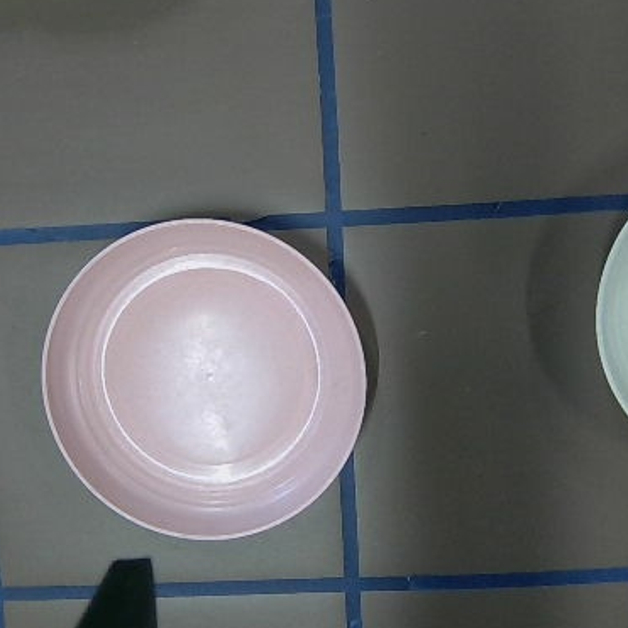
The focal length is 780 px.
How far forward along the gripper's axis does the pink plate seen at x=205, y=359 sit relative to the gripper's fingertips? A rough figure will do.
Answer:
34 cm
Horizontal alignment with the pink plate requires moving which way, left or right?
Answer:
left
